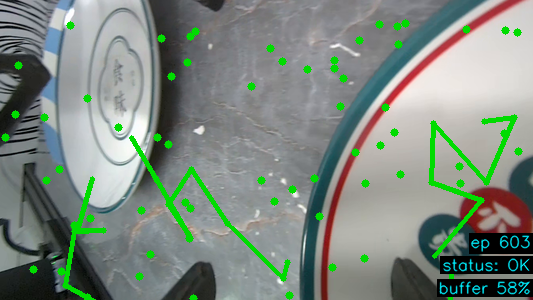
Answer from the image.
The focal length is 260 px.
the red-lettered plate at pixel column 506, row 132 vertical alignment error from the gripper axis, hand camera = 4.9 centimeters up
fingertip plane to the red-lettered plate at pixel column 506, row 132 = 0.7 centimeters
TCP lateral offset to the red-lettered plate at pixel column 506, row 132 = 6.2 centimeters to the right
